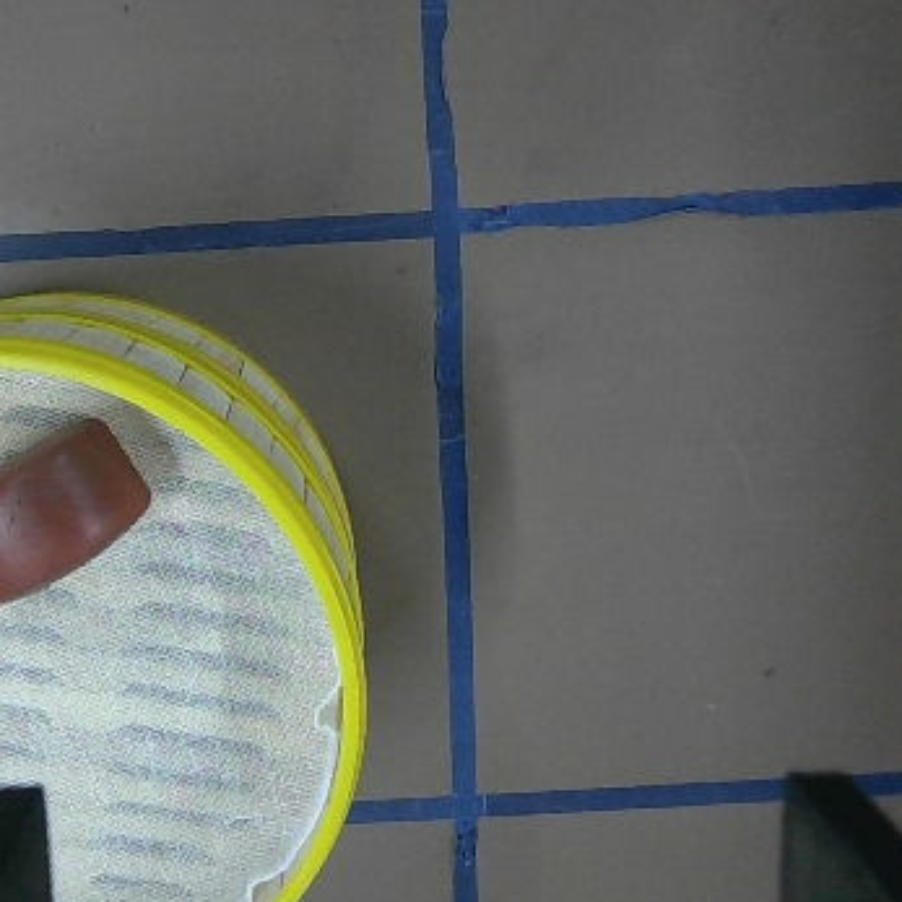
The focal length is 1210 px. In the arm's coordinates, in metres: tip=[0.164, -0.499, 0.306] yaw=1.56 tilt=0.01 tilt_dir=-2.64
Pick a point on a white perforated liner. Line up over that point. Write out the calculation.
White perforated liner: pixel (165, 684)
Where the gripper would land: (353, 436)
Offset right in the picture: about -0.064 m
Offset up in the picture: about -0.069 m
Picture right, in the arm's axes = (cos(yaw), sin(yaw)) = (cos(1.56), sin(1.56)) = (0.011, 1.000)
Picture up, in the arm's axes = (-sin(yaw), cos(yaw)) = (-1.000, 0.011)
Move = offset right * picture right + offset up * picture up = -0.064 * (0.011, 1.000) + (-0.069) * (-1.000, 0.011) = (0.068, -0.065) m
Goal = tip + move = (0.164, -0.499) + (0.068, -0.065) = (0.232, -0.564) m
Length of the move = sqrt(0.068^2 + (-0.065)^2) = 0.094 m
Lined up already (within 0.02 m)? 0.094 >= 0.02, so no
